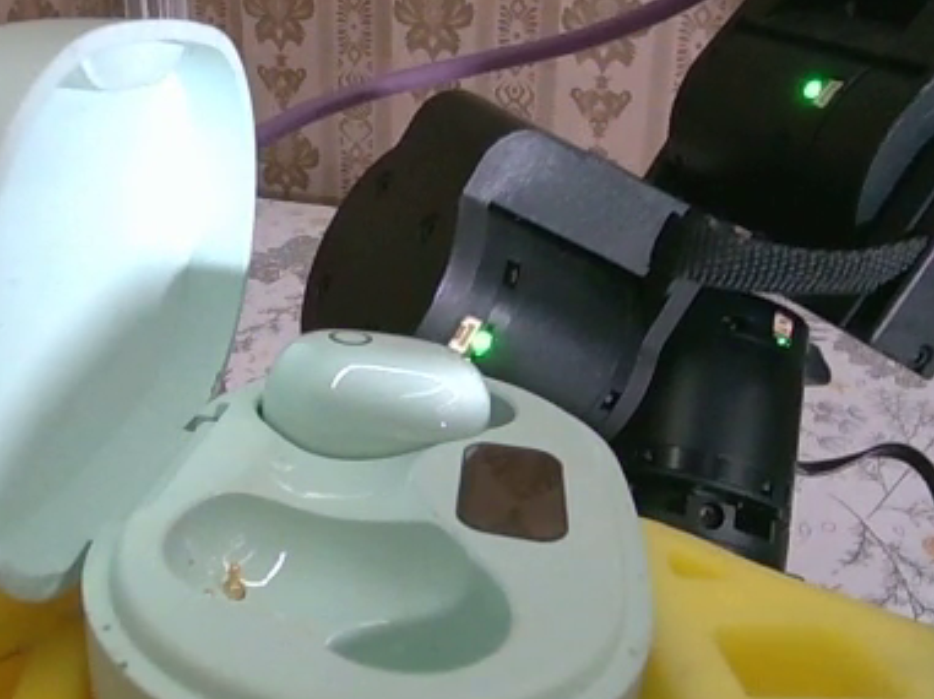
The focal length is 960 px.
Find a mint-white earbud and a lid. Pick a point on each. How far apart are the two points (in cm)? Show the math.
Mint-white earbud: at (349, 396), depth ≈ 8.2 cm
Lid: at (45, 263), depth ≈ 7.3 cm
Offset across the image ≈ 2.6 cm
Depth offset = 8.2 - 7.3 = 0.9 cm
Distance = sqrt(offset across the image^2 + depth offset^2) = sqrt(2.6^2 + 0.9^2) = 2.8 cm
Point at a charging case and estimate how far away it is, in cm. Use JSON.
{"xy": [410, 631], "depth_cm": 6.4}
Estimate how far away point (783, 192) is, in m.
0.214
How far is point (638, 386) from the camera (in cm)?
20.0
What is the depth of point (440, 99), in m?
0.205
